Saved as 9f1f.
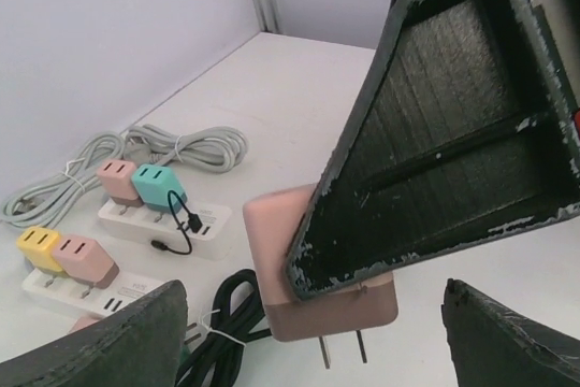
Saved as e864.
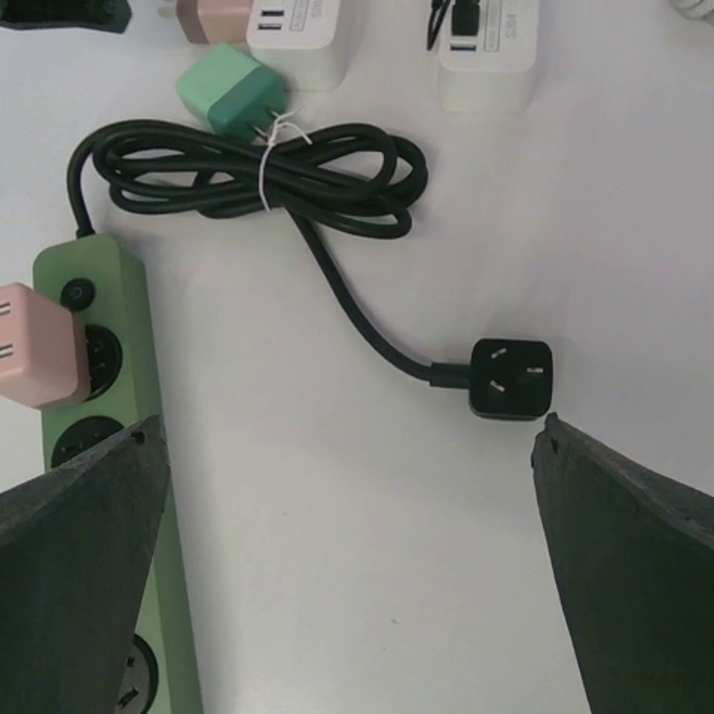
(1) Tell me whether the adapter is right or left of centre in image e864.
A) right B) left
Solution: A
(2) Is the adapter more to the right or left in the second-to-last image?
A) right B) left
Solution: B
